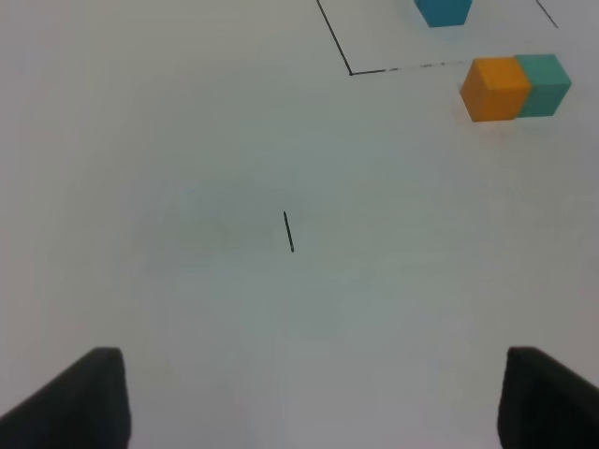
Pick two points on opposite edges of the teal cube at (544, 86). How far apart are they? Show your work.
Real span ≈ 5.5 cm
Endpoints: (543, 54), (545, 116)
Apparent span = √((545 - 543)² + (116 - 54)²) = 62 px
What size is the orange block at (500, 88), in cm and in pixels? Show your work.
Real span ≈ 6.2 cm
Endpoints: (461, 90), (531, 88)
Apparent span = √((531 - 461)² + (90 - 88)²) = 70 px
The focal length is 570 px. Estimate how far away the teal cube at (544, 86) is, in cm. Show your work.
Distance from the camera = focal length × real span / apparent span = 570 × 5.5 / 62 = 50.6 cm
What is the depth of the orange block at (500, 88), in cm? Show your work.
Distance from the camera = focal length × real span / apparent span = 570 × 6.2 / 70 = 50.5 cm
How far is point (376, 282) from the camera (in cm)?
41.4
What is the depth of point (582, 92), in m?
0.549
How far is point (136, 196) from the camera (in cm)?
44.5
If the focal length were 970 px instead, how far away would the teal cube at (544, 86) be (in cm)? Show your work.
Distance from the camera = focal length × real span / apparent span = 970 × 5.5 / 62 = 86.0 cm
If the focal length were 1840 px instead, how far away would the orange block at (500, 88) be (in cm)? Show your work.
Distance from the camera = focal length × real span / apparent span = 1840 × 6.2 / 70 = 163.0 cm
